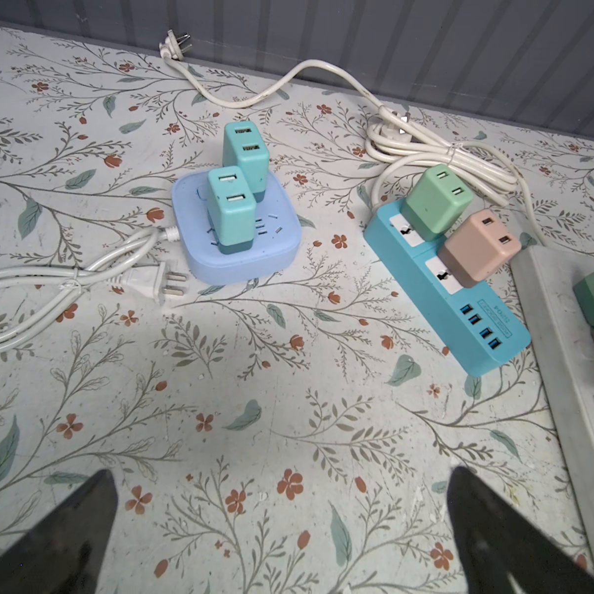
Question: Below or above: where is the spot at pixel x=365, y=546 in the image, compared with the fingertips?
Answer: below

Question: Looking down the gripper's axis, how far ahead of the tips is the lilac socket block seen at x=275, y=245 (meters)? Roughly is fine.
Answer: 0.20 m

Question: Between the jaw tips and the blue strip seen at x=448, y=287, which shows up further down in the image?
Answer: the jaw tips

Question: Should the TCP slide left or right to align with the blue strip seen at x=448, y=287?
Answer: right

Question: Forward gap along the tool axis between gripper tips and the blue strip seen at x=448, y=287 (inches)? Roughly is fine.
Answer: 7 in

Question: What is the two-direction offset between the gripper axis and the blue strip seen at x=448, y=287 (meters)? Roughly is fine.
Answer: right 0.14 m, then down 0.03 m

